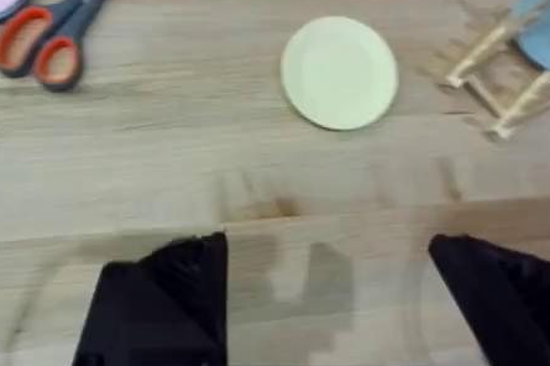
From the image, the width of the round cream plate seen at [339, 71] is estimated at 11.5 centimeters.
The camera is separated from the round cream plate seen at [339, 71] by 43.8 centimeters.
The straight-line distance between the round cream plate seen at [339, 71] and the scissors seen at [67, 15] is 25.9 centimeters.
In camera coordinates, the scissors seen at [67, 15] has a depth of 40.8 centimeters.
